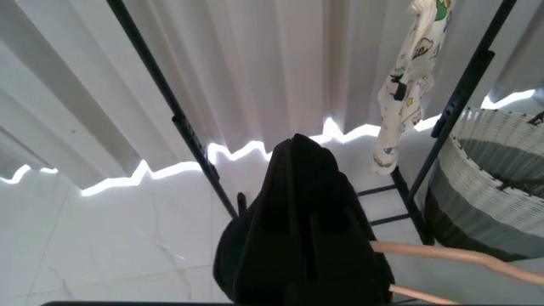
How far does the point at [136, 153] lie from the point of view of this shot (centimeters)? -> About 135.0 cm
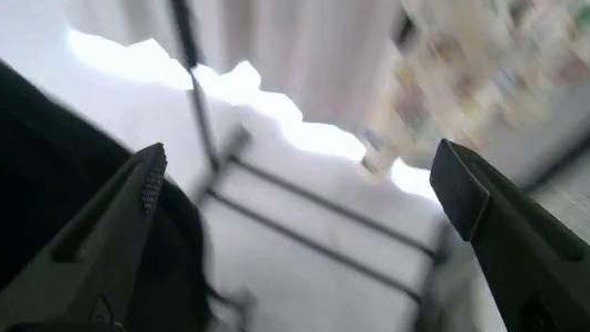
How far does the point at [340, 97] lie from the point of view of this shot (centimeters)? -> About 120.6 cm
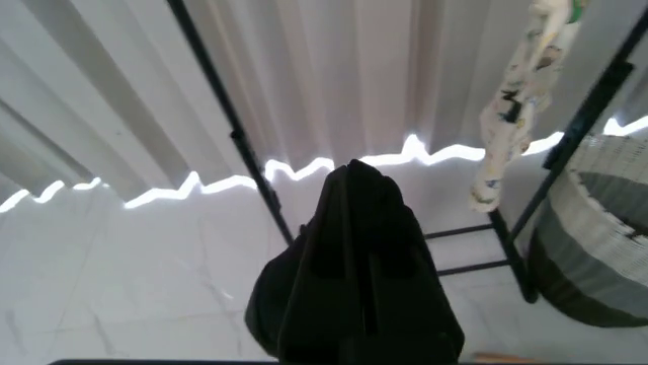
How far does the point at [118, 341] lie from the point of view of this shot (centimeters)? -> About 115.6 cm
